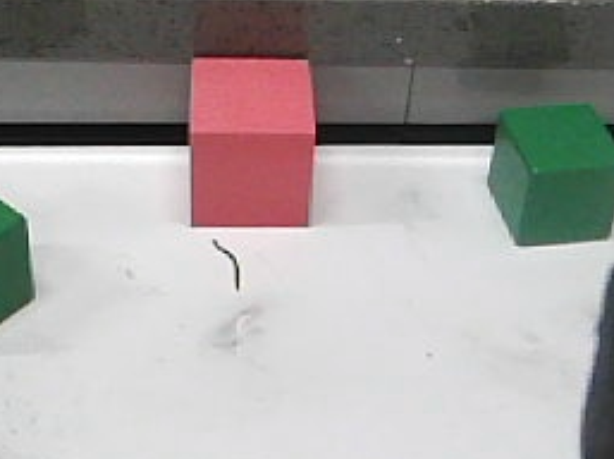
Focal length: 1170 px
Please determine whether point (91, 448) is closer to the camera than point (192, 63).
yes

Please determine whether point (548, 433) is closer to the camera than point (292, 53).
yes

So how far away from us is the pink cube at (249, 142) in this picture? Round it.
about 21 inches

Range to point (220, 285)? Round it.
about 22 inches

